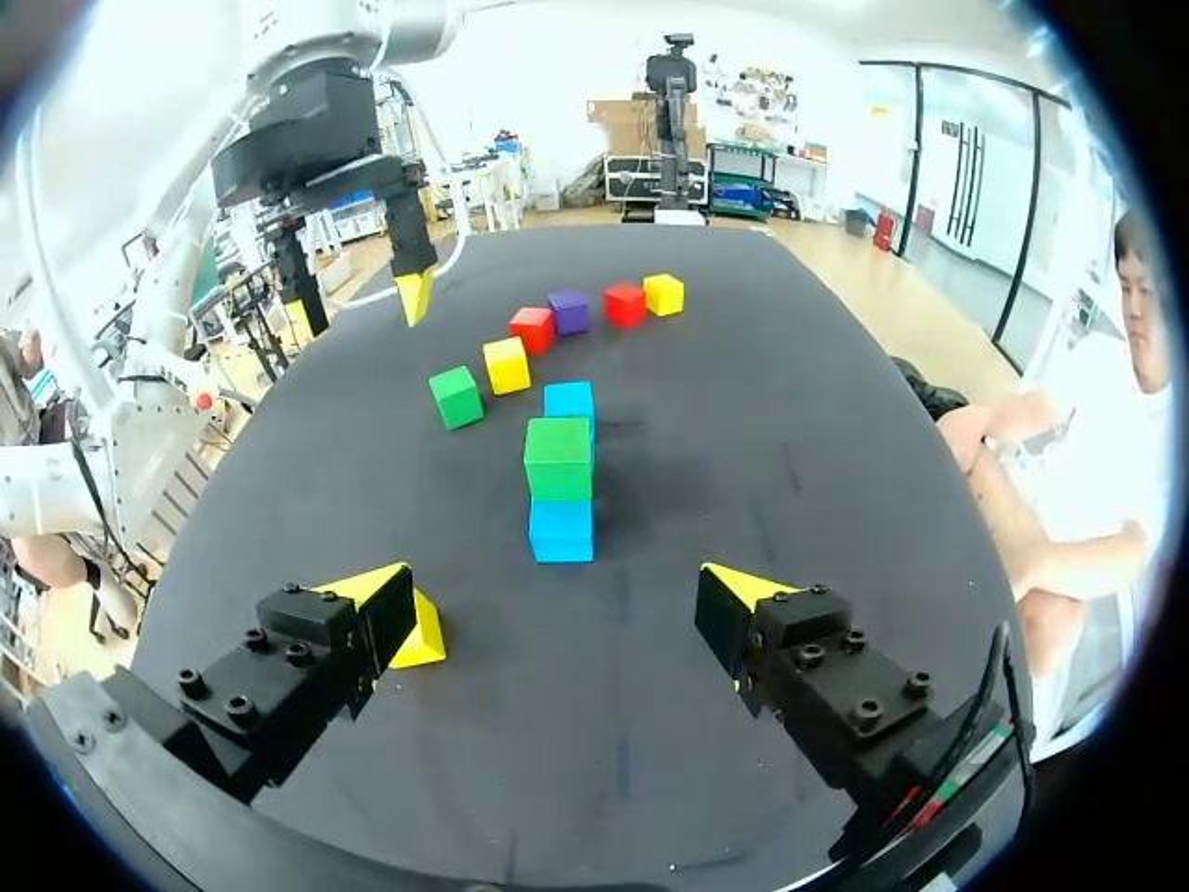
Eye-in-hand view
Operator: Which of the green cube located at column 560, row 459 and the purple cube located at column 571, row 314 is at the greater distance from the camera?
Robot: The purple cube is more distant.
